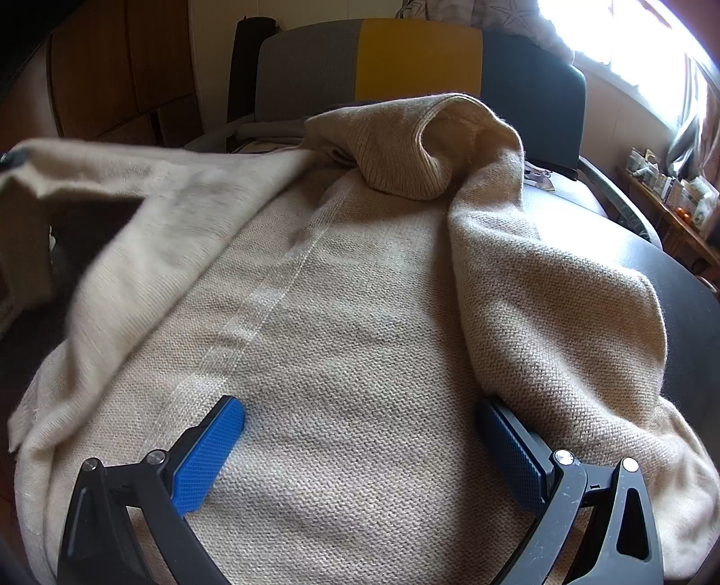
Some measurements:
how much further back is pixel (x=385, y=246) compared to pixel (x=508, y=442)
Reply in plain English.
I'd say 10.0 cm.
Is pixel (x=301, y=489) nearer than 6.2 cm to the camera or not?
no
Work out how far pixel (x=508, y=442) is from pixel (x=151, y=378). Reply in plain English.
~14.8 cm
For this image, determine the depth of pixel (x=151, y=378). Reply in plain English.
About 10.3 cm from the camera.
how far away is pixel (x=248, y=502) from the camera in this shot
Reply in plain English.
Roughly 7.3 cm from the viewpoint.
Give me the range from the camera to pixel (x=352, y=461). Reply in plain English.
Pixel (x=352, y=461) sits about 8.4 cm away.
How far is pixel (x=465, y=469) from where the picture was taken? Reply in plain English.
8.1 cm or so.
